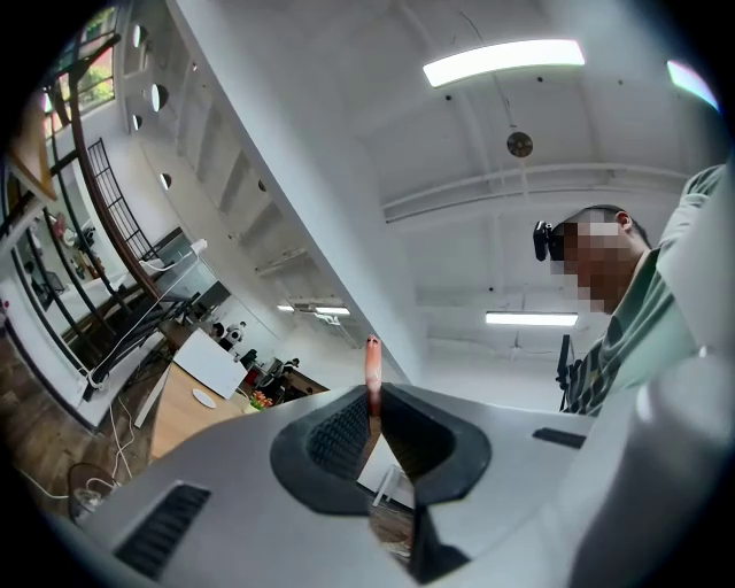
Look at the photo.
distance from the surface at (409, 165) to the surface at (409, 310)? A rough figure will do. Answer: Looks like 2.2 meters.
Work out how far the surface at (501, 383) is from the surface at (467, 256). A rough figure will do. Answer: Straight line: 2.3 meters.
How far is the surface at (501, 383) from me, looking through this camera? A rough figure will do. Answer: The camera is 2.5 meters from the surface at (501, 383).
